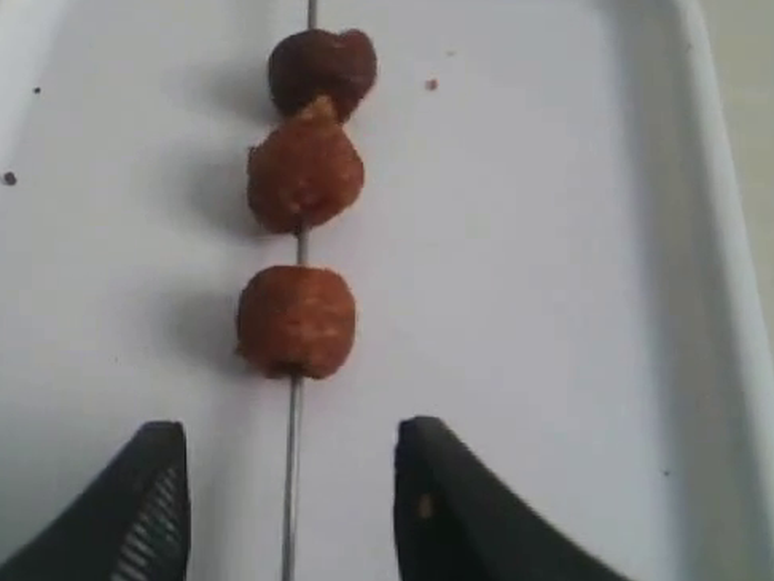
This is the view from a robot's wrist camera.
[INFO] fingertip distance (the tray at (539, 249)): 9.3 cm
